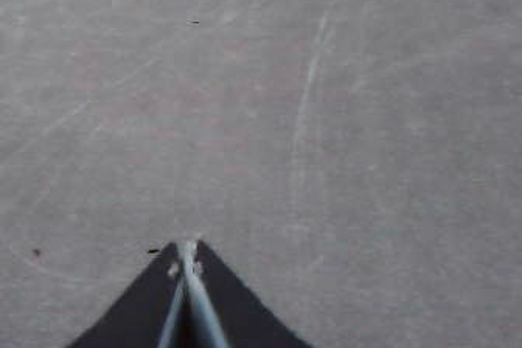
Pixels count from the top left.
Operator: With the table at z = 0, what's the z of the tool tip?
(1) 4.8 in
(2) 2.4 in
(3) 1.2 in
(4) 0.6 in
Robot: 1
